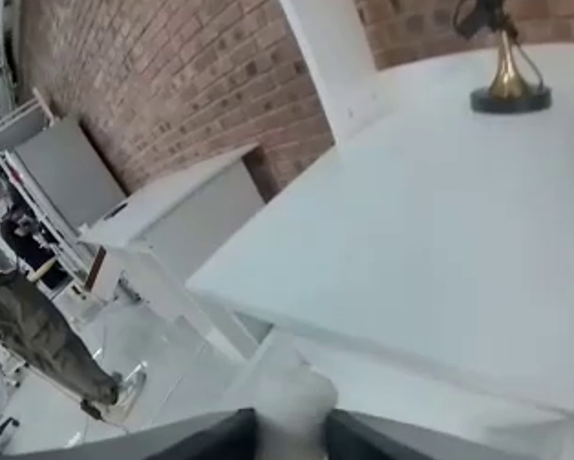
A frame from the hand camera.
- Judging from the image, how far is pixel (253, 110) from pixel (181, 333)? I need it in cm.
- 130.2 cm
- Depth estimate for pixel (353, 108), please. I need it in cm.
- 50.8 cm
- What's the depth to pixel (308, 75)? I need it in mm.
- 770 mm
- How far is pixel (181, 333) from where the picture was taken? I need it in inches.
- 60.6 in
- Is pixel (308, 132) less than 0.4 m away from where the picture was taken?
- No
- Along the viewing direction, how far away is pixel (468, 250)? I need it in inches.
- 6.8 in
